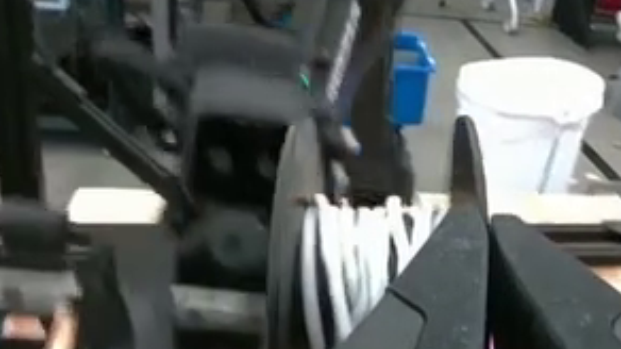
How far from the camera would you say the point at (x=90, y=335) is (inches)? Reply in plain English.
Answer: Measured from the camera, the point at (x=90, y=335) is 9.9 in away.
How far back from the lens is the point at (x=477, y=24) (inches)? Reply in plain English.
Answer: Measured from the camera, the point at (x=477, y=24) is 188.6 in away.
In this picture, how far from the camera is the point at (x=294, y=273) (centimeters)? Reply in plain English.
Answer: The estimated depth of the point at (x=294, y=273) from the camera is 12.4 cm.
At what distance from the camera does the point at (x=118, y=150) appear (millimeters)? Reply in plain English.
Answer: Measured from the camera, the point at (x=118, y=150) is 728 mm away.
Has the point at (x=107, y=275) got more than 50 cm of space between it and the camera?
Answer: no
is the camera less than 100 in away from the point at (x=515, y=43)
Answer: no
